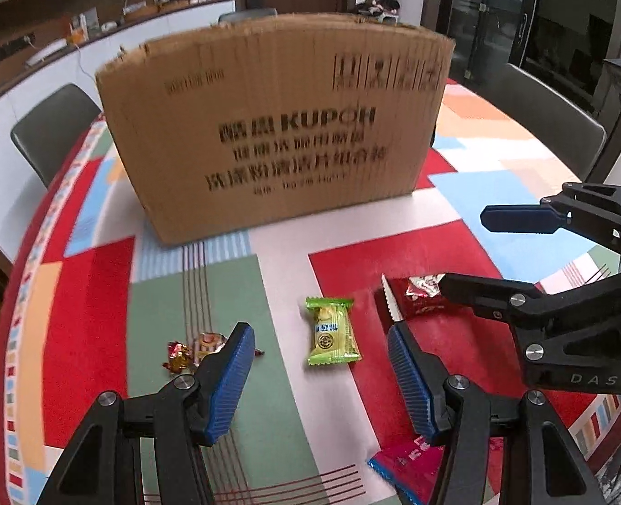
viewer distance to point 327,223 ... 9 in
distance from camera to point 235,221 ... 8 in
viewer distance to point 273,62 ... 5 in
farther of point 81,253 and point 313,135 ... Point 81,253
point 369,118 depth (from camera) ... 7 in
